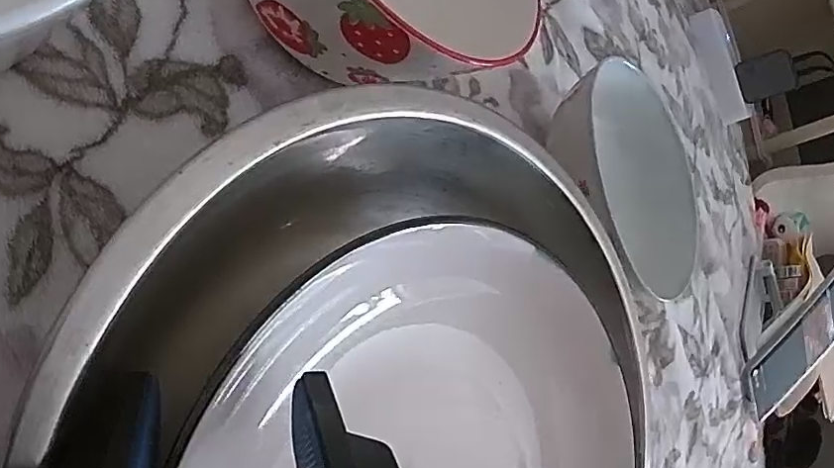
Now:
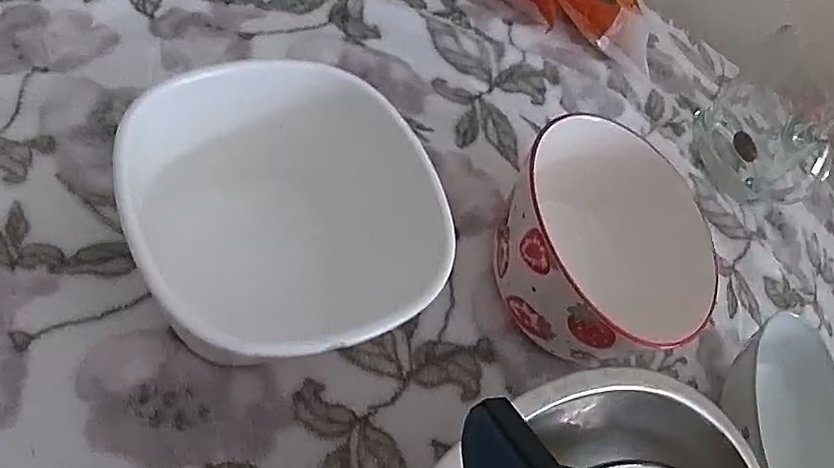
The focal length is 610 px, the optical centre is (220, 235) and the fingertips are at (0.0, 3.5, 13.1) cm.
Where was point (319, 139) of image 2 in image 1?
out of view
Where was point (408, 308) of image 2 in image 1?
out of view
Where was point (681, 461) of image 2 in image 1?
[509, 217]
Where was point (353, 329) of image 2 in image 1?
[8, 13]
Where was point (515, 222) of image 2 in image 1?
out of view
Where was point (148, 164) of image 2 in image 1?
out of view
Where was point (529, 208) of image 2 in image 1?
out of view
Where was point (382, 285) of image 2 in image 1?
out of view
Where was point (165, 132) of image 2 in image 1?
out of view
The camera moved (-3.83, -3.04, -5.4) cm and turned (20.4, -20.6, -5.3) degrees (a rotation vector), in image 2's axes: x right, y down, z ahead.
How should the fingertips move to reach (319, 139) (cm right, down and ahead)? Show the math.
In image 1: out of view, so can't triangulate
Depth by eye ≈ 23.9 cm
Right of the camera = (x - centre x) × depth / focal length = (319 - 220) × 23.9 / 610 = 3.9 cm
Down from the camera = (y - centre y) × depth / focal length = (139 - 235) × 23.9 / 610 = -3.8 cm
Offset = (right, down, depth) - fingertips = (3.9, -3.8, 23.9) - (0.0, 3.5, 13.1) = (3.9, -7.3, 10.8) cm
Between the fingers? no
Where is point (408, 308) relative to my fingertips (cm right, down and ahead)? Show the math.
In image 1: out of view, so can't triangulate
Depth by eye ≈ 18.1 cm
Right of the camera ≈ 5.8 cm
Down from the camera ≈ 2.2 cm
Offset = (right, down, depth) - fingertips = (5.8, 2.2, 18.1) - (0.0, 3.5, 13.1) = (5.8, -1.3, 5.0) cm
Between the fingers? no
